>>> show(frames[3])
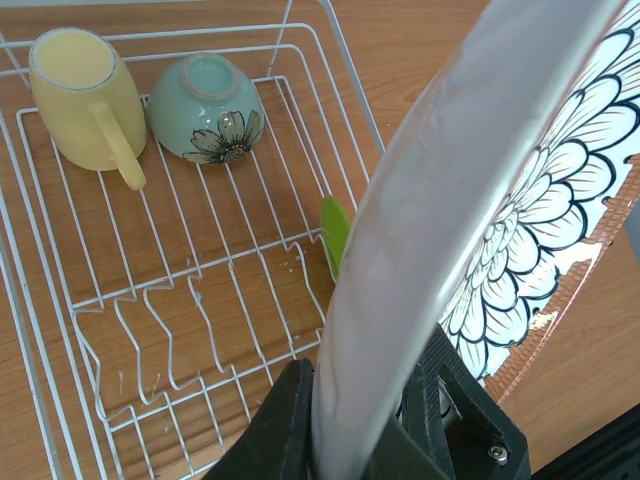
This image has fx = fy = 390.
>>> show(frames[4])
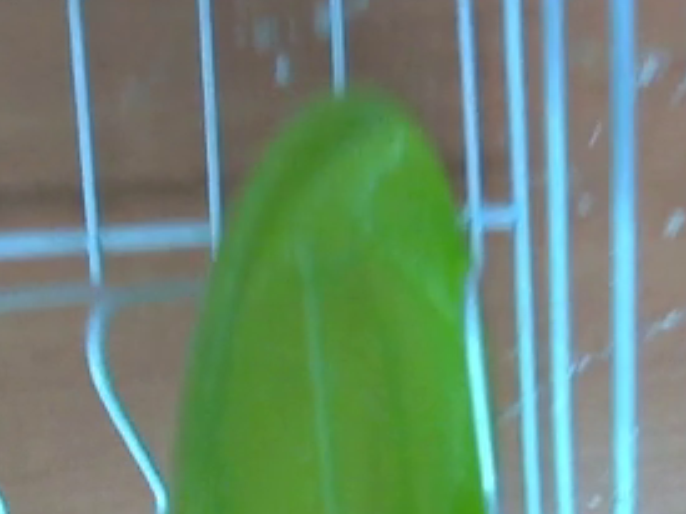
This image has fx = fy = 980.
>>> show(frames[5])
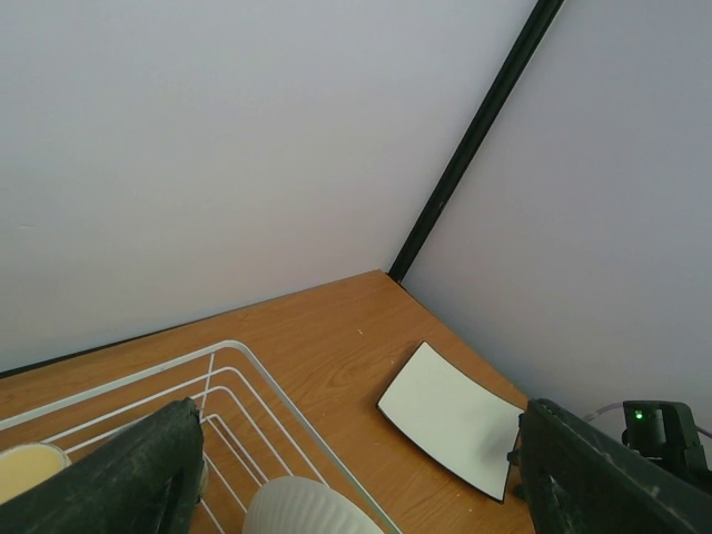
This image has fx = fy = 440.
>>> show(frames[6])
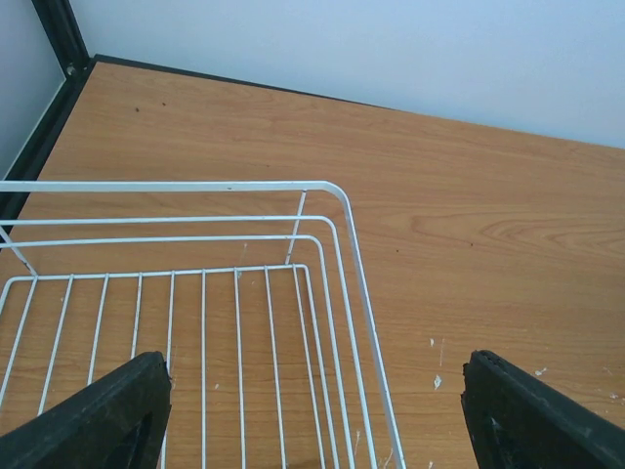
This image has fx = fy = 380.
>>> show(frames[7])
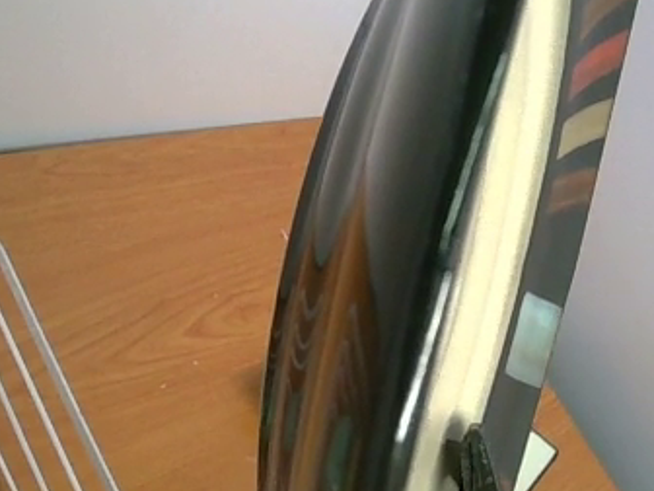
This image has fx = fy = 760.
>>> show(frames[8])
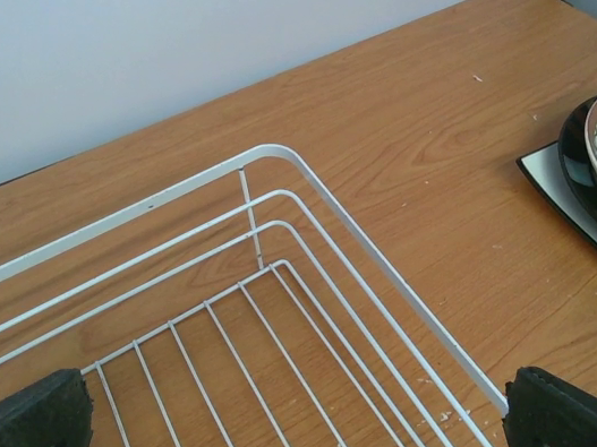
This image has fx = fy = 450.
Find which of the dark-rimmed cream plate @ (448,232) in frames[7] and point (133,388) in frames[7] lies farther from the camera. Point (133,388) in frames[7].
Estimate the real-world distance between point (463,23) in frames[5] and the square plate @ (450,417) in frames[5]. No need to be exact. 604 mm.
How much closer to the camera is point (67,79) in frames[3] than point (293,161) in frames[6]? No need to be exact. 198 mm.
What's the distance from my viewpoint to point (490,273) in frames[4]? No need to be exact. 255 mm.
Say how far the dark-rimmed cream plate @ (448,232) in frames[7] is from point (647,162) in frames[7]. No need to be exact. 741 mm.
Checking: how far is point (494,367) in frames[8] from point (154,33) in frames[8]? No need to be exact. 407 mm.
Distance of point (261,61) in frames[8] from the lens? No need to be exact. 502 mm.
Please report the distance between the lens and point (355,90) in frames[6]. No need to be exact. 561 mm.
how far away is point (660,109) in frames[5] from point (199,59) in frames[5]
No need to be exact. 674 mm.
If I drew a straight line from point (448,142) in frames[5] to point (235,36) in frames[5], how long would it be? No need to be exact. 514 mm.
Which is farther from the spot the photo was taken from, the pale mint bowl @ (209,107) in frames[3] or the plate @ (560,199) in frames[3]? The pale mint bowl.
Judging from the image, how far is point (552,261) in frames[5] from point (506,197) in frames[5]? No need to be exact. 151 mm.
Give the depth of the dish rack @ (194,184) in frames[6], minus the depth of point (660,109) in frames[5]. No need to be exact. -377 mm.
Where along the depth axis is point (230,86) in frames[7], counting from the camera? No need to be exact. 704 mm.
